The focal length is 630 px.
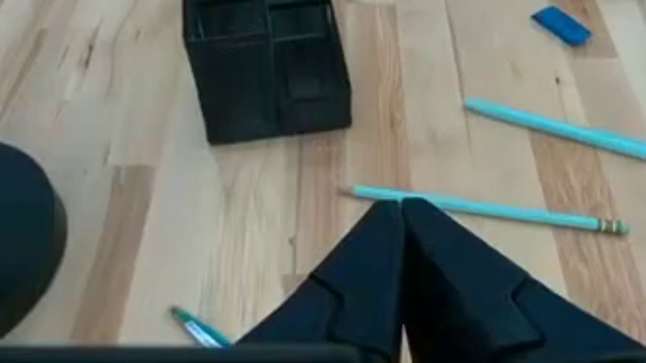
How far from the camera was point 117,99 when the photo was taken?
480 mm

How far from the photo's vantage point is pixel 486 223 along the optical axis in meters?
0.405

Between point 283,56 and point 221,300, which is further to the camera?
point 283,56

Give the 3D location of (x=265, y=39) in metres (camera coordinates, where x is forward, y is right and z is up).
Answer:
(0.379, -0.035, 0.087)

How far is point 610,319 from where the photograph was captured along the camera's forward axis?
1.195ft

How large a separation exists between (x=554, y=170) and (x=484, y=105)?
7.0 cm

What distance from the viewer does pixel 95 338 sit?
0.371 m

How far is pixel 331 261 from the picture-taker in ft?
0.264

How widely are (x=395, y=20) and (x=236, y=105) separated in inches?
7.11

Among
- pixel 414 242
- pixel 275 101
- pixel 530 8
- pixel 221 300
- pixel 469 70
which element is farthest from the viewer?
pixel 530 8

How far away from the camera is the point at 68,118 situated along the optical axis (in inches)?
18.49

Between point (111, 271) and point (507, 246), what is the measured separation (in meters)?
0.246

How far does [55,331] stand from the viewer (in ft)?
1.232

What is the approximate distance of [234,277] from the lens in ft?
1.280

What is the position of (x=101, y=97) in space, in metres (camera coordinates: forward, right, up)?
(0.482, -0.169, 0.065)

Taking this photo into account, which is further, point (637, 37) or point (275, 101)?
point (637, 37)

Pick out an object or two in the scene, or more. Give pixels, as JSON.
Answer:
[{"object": "black mesh organizer", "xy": [265, 29]}]

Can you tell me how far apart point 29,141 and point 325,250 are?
0.765ft
